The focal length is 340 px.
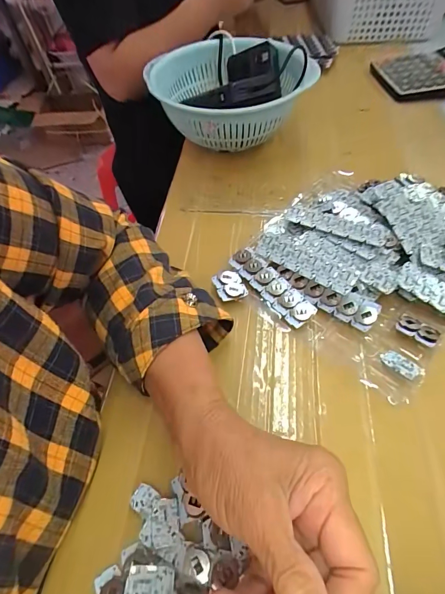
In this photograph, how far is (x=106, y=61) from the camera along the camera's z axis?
0.632 metres

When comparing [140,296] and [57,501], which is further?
[140,296]

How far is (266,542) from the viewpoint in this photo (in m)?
0.165

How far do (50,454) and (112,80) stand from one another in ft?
2.220

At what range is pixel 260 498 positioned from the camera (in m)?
0.174

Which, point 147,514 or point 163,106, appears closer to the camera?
point 147,514

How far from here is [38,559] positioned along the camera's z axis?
0.715 feet

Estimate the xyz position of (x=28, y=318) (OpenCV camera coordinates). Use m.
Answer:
(-0.125, 0.014, 0.220)

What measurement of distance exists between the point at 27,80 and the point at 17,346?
2030 millimetres

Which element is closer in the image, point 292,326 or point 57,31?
point 292,326

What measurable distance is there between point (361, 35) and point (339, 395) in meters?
0.799

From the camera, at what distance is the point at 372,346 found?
1.041 ft

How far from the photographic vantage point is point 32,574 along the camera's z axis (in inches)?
8.55

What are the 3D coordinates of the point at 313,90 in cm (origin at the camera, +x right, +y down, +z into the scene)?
(12.0, -27.2, 44.9)

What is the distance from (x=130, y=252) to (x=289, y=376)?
18.5cm

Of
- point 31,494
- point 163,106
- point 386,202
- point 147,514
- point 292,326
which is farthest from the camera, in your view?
point 163,106

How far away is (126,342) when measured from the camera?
0.270 m

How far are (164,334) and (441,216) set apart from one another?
32.1 centimetres

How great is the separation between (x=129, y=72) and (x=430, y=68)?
1.732 ft

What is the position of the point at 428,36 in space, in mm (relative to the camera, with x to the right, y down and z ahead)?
(442, -558, 732)

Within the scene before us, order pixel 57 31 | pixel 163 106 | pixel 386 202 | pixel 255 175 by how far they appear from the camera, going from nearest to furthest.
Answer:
pixel 386 202 < pixel 163 106 < pixel 255 175 < pixel 57 31

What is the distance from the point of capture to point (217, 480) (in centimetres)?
18.4

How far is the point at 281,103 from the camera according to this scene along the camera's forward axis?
1.370ft
